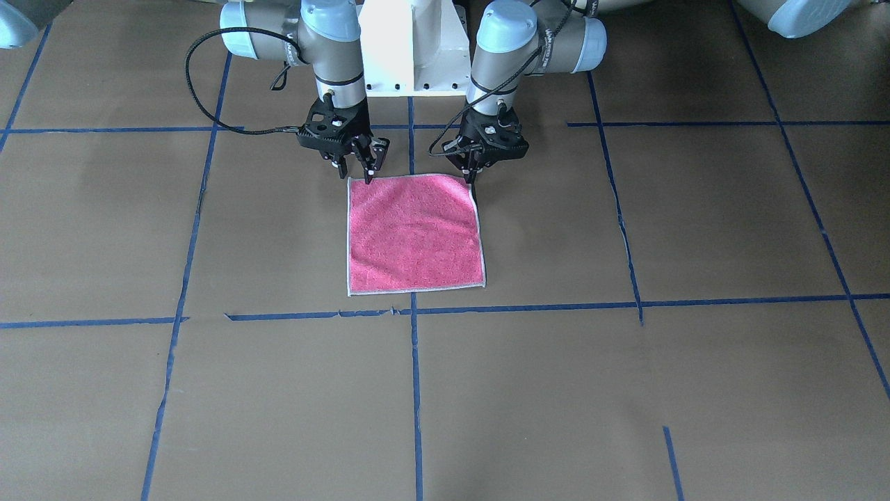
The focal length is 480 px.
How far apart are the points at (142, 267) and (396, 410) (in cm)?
51.4
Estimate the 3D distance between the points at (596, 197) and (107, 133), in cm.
98.5
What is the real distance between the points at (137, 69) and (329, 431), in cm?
86.6
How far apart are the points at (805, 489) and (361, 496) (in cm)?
68.7
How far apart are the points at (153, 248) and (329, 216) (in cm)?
31.6
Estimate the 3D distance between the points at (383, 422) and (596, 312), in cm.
41.0
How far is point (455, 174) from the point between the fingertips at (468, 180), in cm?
3.3
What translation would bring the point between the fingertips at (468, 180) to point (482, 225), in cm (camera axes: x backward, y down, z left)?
1.8, 8.7, -2.5
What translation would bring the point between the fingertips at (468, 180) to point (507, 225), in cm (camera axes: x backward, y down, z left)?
0.8, 8.6, -7.4
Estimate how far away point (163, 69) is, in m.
1.023
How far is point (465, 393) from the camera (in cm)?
78.3
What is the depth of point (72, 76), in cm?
101.3
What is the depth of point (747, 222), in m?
0.936
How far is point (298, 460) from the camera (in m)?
0.729
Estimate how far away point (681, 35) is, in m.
1.141
